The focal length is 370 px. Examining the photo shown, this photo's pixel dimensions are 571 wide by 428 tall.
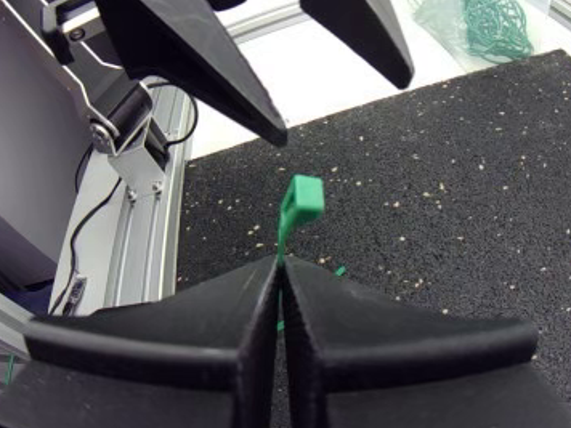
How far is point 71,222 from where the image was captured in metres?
0.526

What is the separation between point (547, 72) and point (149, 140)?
54.2 cm

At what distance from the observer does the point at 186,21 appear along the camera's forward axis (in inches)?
3.81

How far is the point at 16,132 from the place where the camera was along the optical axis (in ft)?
4.077

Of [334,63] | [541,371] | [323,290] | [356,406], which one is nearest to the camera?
[356,406]

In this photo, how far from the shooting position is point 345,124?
0.436 metres

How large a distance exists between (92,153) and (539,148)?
0.729 m

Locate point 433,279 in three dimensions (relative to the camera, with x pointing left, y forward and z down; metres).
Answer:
(-0.126, 0.292, 0.059)

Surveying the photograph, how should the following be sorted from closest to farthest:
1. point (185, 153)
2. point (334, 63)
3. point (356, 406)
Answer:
1. point (356, 406)
2. point (185, 153)
3. point (334, 63)

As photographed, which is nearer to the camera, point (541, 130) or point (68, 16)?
point (68, 16)

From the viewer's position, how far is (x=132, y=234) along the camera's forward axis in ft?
1.339

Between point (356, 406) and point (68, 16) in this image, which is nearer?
point (356, 406)

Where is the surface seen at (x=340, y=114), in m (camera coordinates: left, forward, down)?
(-0.071, 0.449, -0.126)

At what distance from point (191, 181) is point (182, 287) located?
15.3 cm

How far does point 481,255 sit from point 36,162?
1.683m

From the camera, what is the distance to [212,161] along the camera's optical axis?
0.476 meters

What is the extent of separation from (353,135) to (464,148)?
132 mm

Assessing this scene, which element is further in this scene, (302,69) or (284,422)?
(302,69)

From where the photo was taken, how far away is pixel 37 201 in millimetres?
1322

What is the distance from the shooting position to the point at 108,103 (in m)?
0.359

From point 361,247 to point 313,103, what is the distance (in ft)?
0.831

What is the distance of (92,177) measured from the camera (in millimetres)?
583

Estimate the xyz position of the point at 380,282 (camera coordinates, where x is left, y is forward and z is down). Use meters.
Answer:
(-0.083, 0.308, 0.061)
